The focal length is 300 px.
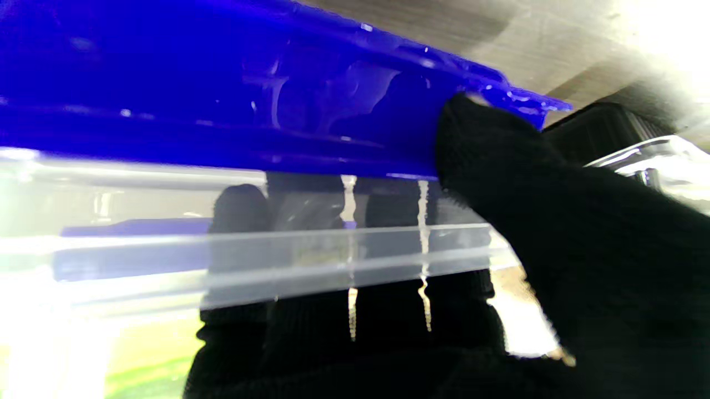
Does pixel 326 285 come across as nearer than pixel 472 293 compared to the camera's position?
Yes

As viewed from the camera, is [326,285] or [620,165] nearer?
[326,285]

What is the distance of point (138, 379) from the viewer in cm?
32.2

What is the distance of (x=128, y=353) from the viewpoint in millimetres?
330

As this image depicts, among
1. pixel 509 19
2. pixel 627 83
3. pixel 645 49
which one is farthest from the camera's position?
pixel 627 83

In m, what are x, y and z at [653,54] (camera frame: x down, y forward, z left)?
(-0.054, 0.113, -0.111)

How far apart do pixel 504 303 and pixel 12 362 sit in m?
0.600

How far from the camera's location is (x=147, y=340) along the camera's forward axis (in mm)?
339

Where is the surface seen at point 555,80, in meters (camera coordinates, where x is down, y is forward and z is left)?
(-0.047, 0.121, -0.077)

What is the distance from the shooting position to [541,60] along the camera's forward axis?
10.8 centimetres

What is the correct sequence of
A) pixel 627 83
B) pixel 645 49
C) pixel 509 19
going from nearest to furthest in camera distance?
pixel 509 19 → pixel 645 49 → pixel 627 83

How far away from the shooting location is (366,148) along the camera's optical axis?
8.3cm

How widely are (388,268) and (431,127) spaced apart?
4.6 cm

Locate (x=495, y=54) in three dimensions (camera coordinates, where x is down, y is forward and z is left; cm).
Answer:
(-4.8, 10.1, -4.5)

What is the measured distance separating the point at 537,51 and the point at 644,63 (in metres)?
0.054

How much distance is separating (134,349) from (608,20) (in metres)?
0.466

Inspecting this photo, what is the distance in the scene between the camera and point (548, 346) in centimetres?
45.6

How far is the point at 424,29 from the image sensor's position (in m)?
0.089

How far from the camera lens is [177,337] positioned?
34.7 cm

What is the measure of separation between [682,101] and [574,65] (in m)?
0.097

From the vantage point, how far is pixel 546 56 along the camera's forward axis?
0.348 ft
